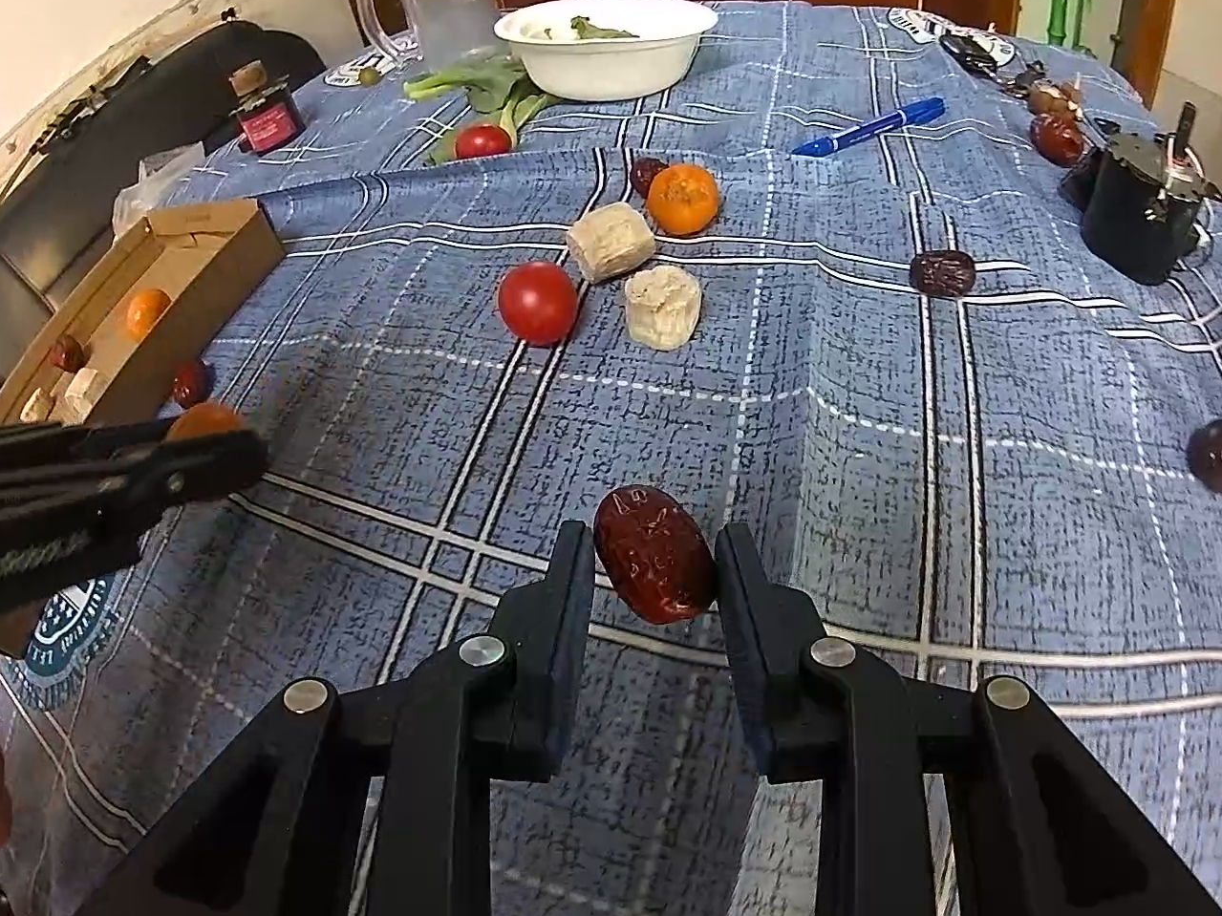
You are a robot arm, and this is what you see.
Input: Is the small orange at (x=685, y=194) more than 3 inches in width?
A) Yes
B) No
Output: B)
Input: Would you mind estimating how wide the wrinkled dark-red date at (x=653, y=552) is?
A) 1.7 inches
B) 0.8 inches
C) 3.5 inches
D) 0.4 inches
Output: B)
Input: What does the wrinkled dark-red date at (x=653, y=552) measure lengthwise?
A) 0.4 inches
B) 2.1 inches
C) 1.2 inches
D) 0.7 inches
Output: C)
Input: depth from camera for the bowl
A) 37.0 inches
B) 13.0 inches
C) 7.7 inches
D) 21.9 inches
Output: B)
